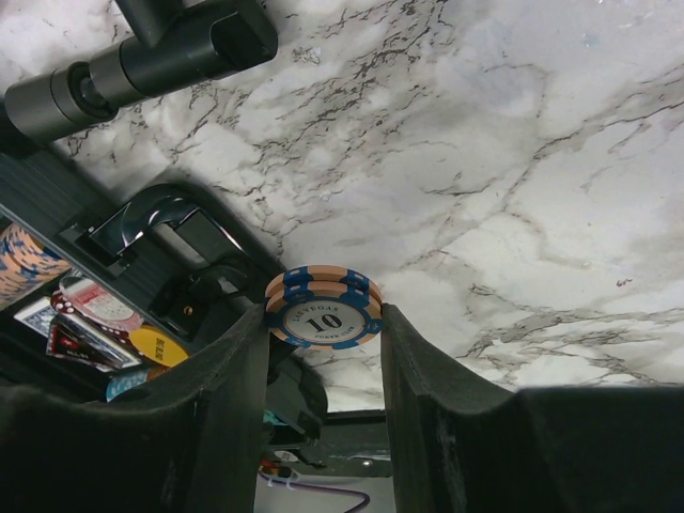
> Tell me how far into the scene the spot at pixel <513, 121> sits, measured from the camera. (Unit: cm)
16.5
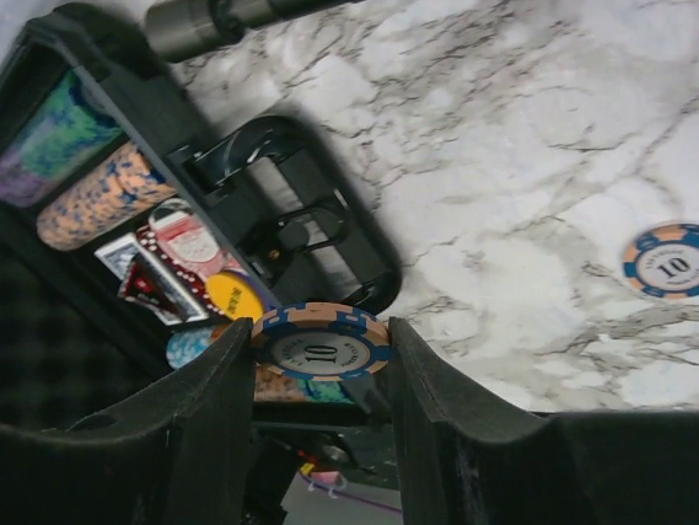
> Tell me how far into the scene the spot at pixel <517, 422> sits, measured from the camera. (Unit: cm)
7.0
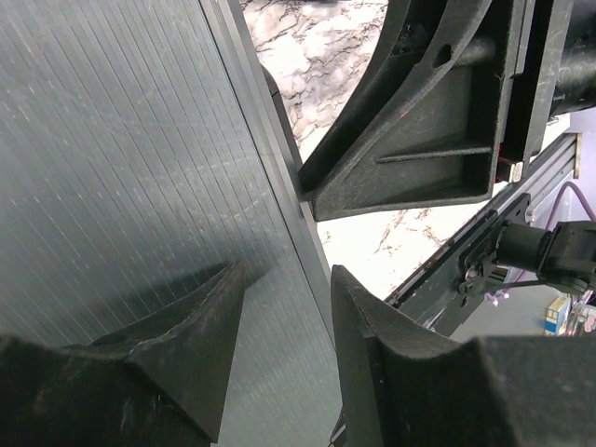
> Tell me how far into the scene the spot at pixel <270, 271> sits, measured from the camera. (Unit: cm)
16.1
